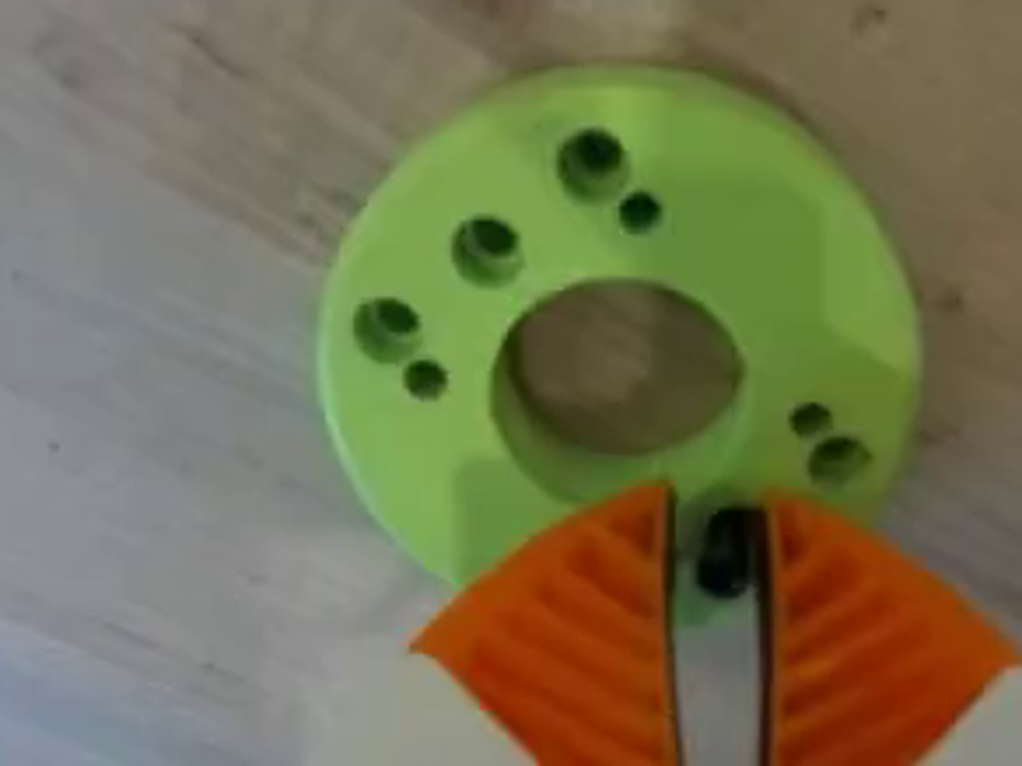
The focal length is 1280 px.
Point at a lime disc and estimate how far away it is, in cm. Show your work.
Location: (463, 316)
Opposite edges: (314, 358), (901, 263)
Size in pixels = sqrt((901 - 314)^2 + (358 - 263)^2) = 595 px
Actual size ≈ 8.6 cm
Distance from the camera = focal length * actual size / size in pixels = 1280 * 8.6 / 595 = 18.5 cm
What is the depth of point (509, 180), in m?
0.173
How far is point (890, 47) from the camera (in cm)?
18.3
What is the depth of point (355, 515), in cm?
22.1
